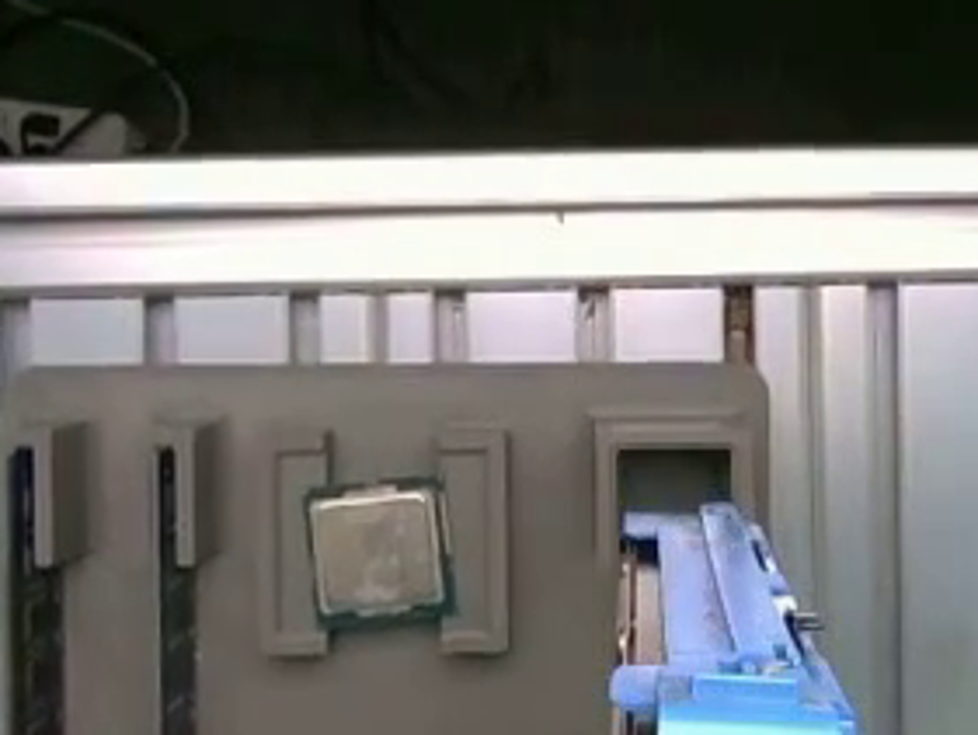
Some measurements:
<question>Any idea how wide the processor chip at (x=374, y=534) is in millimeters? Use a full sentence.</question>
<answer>The true width of the processor chip at (x=374, y=534) is 35 millimeters.</answer>
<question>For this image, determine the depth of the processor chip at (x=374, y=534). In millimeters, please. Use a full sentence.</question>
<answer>The distance from the camera to the processor chip at (x=374, y=534) is 359 millimeters.</answer>
